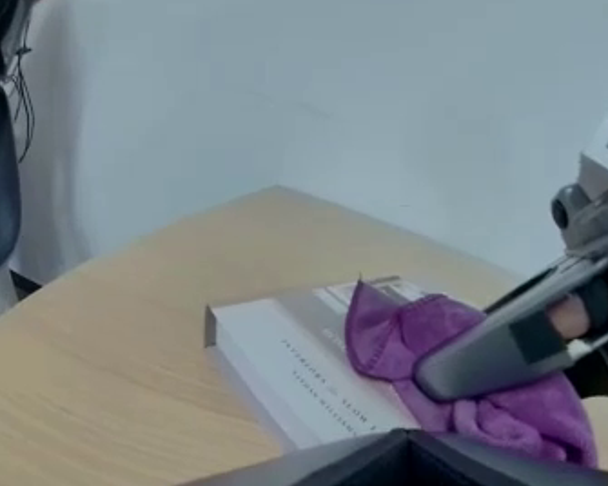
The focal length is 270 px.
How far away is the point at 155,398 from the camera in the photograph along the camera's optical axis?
0.443ft

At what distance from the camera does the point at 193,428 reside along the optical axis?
4.87 inches

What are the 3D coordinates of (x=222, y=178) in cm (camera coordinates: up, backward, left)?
(19.0, -85.0, 24.3)

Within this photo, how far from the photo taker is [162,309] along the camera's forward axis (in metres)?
0.21

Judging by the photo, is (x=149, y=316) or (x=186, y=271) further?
(x=186, y=271)

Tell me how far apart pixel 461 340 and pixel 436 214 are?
71.2 centimetres

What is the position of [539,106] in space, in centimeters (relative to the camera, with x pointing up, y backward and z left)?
(43.2, -56.2, -61.8)

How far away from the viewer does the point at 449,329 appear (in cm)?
11.7

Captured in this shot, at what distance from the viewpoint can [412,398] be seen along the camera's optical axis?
11.8 centimetres

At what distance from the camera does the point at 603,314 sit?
0.06 m

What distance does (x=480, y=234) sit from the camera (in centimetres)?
71.1

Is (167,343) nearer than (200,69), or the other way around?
(167,343)

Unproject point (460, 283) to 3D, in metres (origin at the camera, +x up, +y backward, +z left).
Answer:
(-0.069, -0.436, -0.279)

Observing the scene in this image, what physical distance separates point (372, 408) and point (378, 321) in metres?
0.05

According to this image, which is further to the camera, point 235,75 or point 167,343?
point 235,75

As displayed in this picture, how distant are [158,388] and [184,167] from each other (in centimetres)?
83.8

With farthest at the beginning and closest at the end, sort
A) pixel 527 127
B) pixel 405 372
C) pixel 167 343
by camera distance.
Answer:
pixel 527 127 → pixel 167 343 → pixel 405 372

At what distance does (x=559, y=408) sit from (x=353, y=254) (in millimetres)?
368

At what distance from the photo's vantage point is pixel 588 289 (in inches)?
2.57

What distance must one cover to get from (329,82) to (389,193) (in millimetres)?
341

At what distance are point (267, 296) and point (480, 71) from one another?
30.82 inches

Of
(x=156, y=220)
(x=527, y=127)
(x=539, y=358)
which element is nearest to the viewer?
(x=539, y=358)

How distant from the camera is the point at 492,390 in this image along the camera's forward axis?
8.6 centimetres
